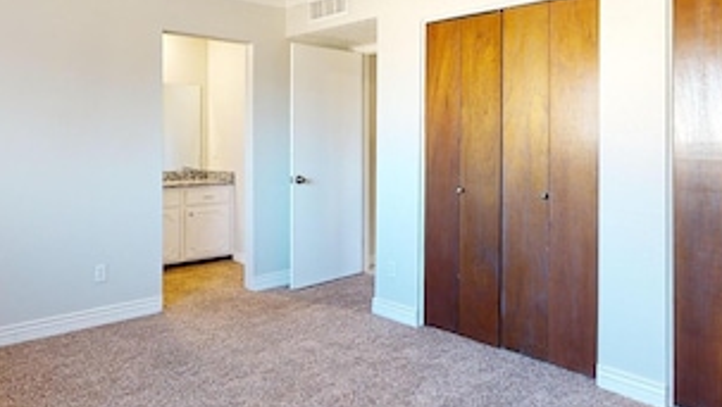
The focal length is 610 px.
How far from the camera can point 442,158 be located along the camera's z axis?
3.94 metres

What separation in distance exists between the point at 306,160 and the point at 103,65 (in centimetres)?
174

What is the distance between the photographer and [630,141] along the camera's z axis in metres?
2.94

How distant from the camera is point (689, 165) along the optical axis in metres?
2.78

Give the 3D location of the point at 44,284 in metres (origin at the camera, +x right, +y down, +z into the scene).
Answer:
(-1.98, 0.48, 3.98)

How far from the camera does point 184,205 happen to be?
5.86m

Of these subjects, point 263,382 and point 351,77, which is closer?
point 263,382

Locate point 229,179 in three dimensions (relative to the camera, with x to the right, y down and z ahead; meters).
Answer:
(-1.31, -0.28, 6.20)

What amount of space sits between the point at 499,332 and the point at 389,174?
125 centimetres

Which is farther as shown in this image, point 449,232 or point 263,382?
point 449,232

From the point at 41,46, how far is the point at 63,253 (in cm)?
132

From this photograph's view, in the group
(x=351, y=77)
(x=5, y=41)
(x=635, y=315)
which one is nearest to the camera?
(x=635, y=315)

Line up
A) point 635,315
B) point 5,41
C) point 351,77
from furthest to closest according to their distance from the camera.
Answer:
1. point 351,77
2. point 5,41
3. point 635,315

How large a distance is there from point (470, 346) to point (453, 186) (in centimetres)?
96

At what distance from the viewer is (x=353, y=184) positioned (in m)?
5.48

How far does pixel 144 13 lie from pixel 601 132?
10.3 ft

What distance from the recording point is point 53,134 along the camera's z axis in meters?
3.90

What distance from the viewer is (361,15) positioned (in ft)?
14.1

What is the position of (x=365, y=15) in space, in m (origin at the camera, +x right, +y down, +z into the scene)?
(0.04, -1.38, 4.27)

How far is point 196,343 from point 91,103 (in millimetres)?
1706

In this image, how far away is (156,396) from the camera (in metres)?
3.13

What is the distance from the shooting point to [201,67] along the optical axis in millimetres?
6572

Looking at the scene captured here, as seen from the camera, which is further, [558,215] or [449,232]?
[449,232]
